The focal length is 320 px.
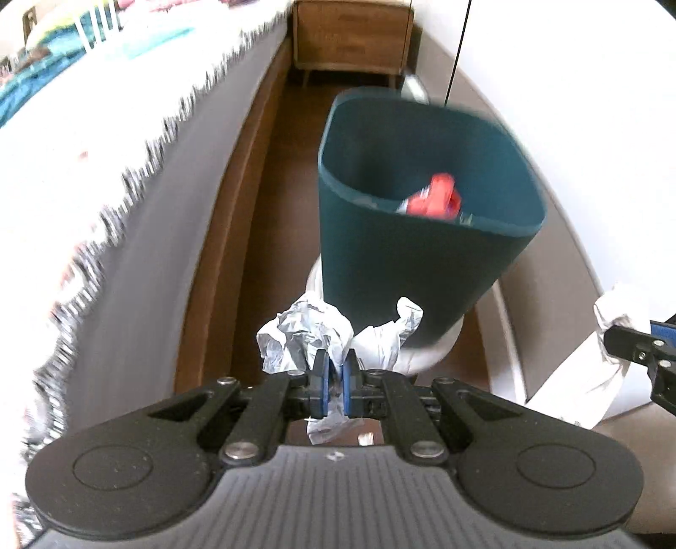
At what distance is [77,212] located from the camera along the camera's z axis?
17.5 cm

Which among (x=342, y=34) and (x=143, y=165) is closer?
(x=143, y=165)

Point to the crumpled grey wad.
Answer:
(306, 334)

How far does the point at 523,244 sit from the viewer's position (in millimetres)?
234

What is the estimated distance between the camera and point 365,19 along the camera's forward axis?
934 millimetres

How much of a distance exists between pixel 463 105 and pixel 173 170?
767 mm

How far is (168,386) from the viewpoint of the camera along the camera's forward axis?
283mm

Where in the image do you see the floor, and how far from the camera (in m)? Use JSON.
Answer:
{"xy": [275, 237], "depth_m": 0.754}

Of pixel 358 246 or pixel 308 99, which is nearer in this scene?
pixel 358 246

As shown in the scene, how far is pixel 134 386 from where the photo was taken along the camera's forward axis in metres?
0.213

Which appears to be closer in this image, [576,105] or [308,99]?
[576,105]

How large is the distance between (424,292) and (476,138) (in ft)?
0.736

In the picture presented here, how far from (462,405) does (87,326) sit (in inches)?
8.24

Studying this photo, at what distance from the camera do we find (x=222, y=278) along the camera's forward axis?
41.1 centimetres

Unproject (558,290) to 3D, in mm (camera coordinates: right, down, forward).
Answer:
(355, 12, 421)

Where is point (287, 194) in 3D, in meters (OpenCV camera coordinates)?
(-0.137, -0.237, 0.828)

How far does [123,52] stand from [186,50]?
16.6cm

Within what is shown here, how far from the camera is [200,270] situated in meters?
0.387

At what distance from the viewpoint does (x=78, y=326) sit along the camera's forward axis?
5.74 inches
